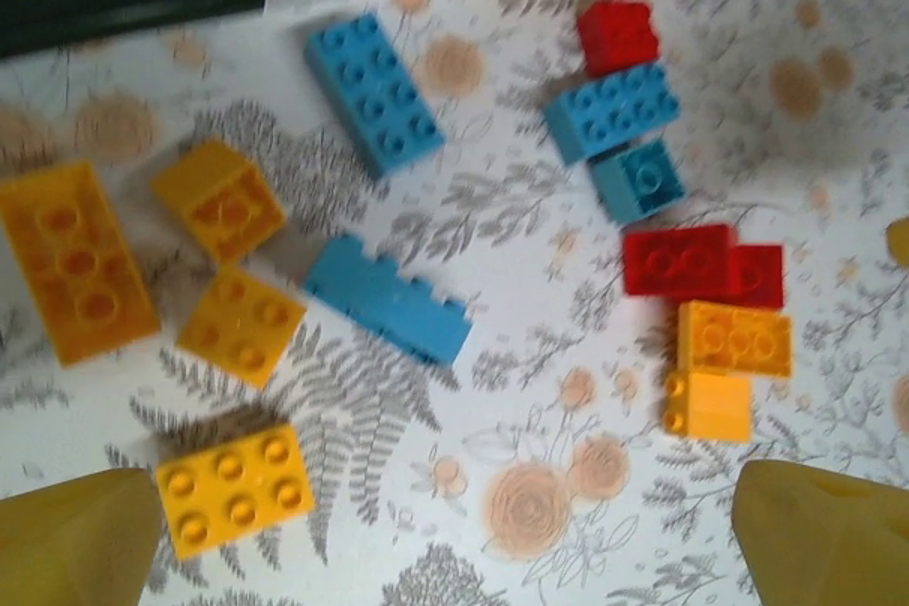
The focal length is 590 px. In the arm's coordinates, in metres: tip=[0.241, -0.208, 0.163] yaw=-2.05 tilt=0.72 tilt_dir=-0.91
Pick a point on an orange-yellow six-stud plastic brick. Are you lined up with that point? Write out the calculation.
Orange-yellow six-stud plastic brick: at (240, 486)
Where the gripper would land if lowered vertically: (314, 430)
Offset right in the image ≈ -0.027 m
Offset up in the image ≈ -0.017 m
Image right, in the arm's axes = (cos(yaw), sin(yaw)) = (cos(-2.05), sin(-2.05)) = (-0.461, -0.887)
Image up, in the arm's axes = (-sin(yaw), cos(yaw)) = (0.887, -0.461)
Move = offset right × image right + offset up × image up = -0.027 × (-0.461, -0.887) + (-0.017) × (0.887, -0.461) = (-0.003, 0.032) m
Target = tip + move = (0.241, -0.208) + (-0.003, 0.032) = (0.238, -0.176) m
Distance to move = √((-0.003)² + 0.032²) = 0.032 m
Lined up (within 0.02 m)? 0.032 ≥ 0.02, so no
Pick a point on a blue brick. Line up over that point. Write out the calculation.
Blue brick: at (597, 117)
Where the gripper would land if lowered vertically: (314, 430)
Offset right in the image ≈ 0.124 m
Offset up in the image ≈ 0.140 m
Image right, in the arm's axes = (cos(yaw), sin(yaw)) = (cos(-2.05), sin(-2.05)) = (-0.461, -0.887)
Image up, in the arm's axes = (-sin(yaw), cos(yaw)) = (0.887, -0.461)
Move = offset right × image right + offset up × image up = 0.124 × (-0.461, -0.887) + 0.140 × (0.887, -0.461) = (0.067, -0.175) m
Target = tip + move = (0.241, -0.208) + (0.067, -0.175) = (0.308, -0.383) m
Distance to move = √(0.067² + (-0.175)²) = 0.187 m
Lined up to begin with (within 0.02 m)? 0.187 ≥ 0.02, so no
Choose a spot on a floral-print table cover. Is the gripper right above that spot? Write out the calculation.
Floral-print table cover: at (507, 492)
Where the gripper would land if lowered vertically: (314, 430)
Offset right in the image ≈ 0.084 m
Offset up in the image ≈ -0.030 m
Image right, in the arm's axes = (cos(yaw), sin(yaw)) = (cos(-2.05), sin(-2.05)) = (-0.461, -0.887)
Image up, in the arm's axes = (-sin(yaw), cos(yaw)) = (0.887, -0.461)
Move = offset right × image right + offset up × image up = 0.084 × (-0.461, -0.887) + (-0.030) × (0.887, -0.461) = (-0.065, -0.061) m
Target = tip + move = (0.241, -0.208) + (-0.065, -0.061) = (0.176, -0.269) m
Distance to move = √((-0.065)² + (-0.061)²) = 0.089 m
Lined up (within 0.02 m)? 0.089 ≥ 0.02, so no
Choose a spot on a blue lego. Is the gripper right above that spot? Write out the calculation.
Blue lego: at (366, 84)
Where the gripper would land if lowered vertically: (314, 430)
Offset right in the image ≈ 0.014 m
Offset up in the image ≈ 0.138 m
Image right, in the arm's axes = (cos(yaw), sin(yaw)) = (cos(-2.05), sin(-2.05)) = (-0.461, -0.887)
Image up, in the arm's axes = (-sin(yaw), cos(yaw)) = (0.887, -0.461)
Move = offset right × image right + offset up × image up = 0.014 × (-0.461, -0.887) + 0.138 × (0.887, -0.461) = (0.116, -0.076) m
Target = tip + move = (0.241, -0.208) + (0.116, -0.076) = (0.357, -0.284) m
Distance to move = √(0.116² + (-0.076)²) = 0.139 m
Lined up (within 0.02 m)? 0.139 ≥ 0.02, so no
